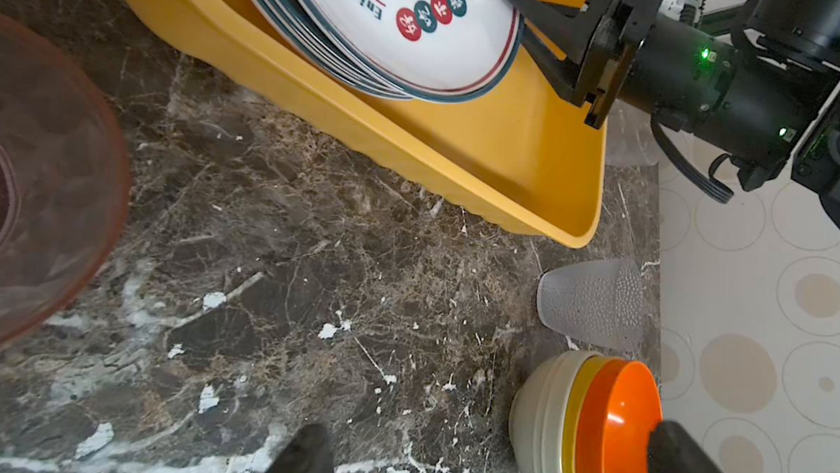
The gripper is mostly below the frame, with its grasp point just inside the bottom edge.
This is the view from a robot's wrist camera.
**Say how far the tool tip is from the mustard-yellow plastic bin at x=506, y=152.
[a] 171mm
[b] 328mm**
b

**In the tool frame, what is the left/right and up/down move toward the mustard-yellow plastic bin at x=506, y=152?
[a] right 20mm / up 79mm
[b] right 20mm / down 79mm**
b

